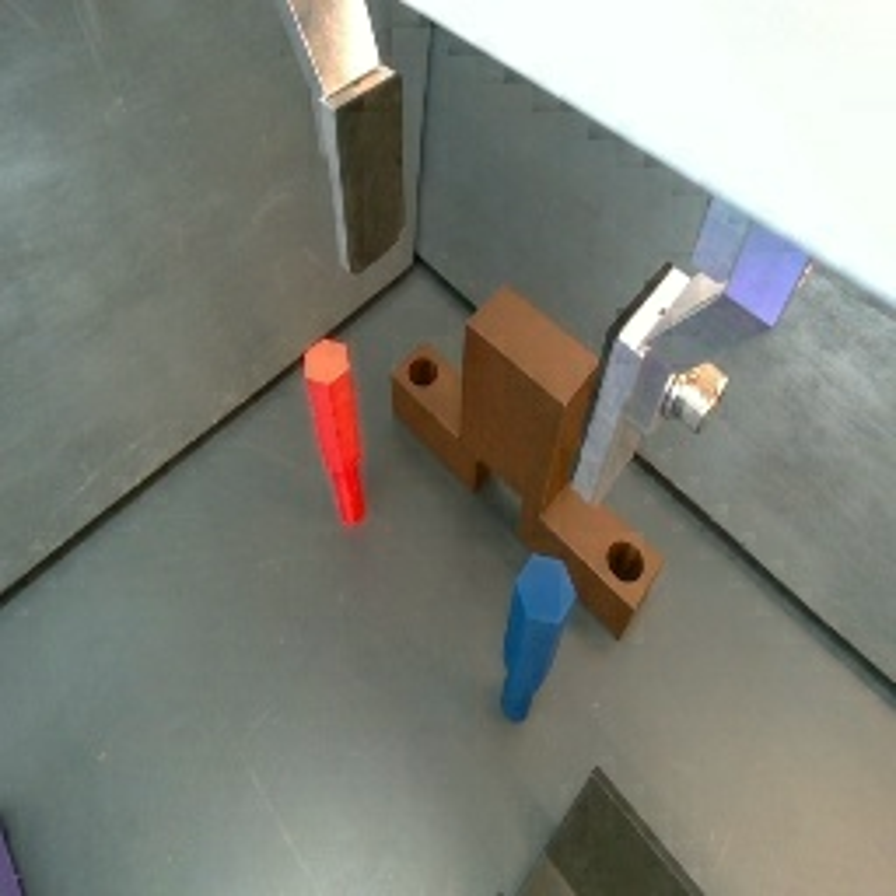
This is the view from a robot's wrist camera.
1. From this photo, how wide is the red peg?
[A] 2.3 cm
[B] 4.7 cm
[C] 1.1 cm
A
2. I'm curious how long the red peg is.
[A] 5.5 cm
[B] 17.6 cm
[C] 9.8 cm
C
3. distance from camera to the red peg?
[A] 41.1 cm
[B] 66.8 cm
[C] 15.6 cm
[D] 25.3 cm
D
